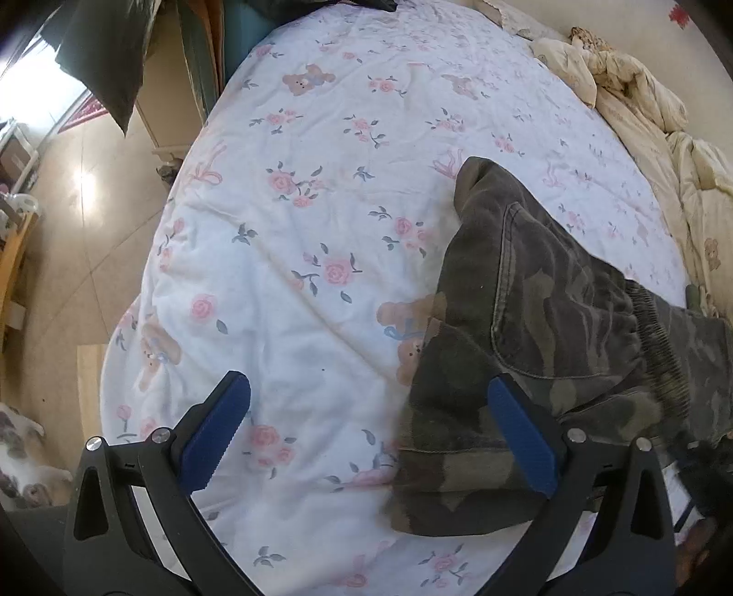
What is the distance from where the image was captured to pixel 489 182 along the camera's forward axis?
0.653 ft

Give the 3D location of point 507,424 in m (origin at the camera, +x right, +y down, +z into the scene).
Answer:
(0.046, 0.043, 0.078)

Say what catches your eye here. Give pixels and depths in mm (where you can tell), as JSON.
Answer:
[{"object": "white flowered bed sheet", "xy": [298, 229], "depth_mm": 194}, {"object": "cream quilt", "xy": [642, 115]}]

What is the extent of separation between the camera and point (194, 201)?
18.7cm

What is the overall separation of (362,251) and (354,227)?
0.02 metres

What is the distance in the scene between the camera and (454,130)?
265 millimetres

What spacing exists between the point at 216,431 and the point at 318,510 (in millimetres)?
116

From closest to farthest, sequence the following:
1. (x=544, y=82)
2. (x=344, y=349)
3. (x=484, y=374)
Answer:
(x=484, y=374)
(x=344, y=349)
(x=544, y=82)

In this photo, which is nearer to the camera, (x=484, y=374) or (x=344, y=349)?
(x=484, y=374)

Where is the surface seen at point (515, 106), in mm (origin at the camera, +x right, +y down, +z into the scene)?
(230, -292, 324)

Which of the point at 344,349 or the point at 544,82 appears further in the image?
the point at 544,82

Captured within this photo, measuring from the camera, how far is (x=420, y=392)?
0.16m

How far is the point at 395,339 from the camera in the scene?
0.19 meters

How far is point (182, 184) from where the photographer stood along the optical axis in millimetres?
189

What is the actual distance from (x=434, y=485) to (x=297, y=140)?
0.901 feet

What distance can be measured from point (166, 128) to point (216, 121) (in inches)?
19.43

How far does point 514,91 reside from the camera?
0.35 meters

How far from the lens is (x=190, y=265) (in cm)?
17.3
